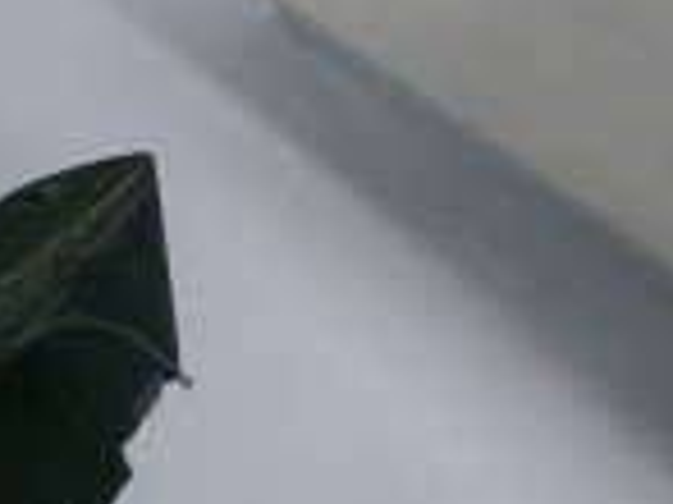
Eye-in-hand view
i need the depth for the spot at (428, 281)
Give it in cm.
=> 32.2 centimetres.
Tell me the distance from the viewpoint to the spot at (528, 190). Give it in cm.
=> 32.8 centimetres.
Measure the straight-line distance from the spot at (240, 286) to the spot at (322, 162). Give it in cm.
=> 5.3 centimetres.
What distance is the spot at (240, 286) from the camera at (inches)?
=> 13.6 inches.
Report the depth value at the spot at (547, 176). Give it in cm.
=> 31.2 centimetres.
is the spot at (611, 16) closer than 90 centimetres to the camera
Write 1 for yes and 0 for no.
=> 1
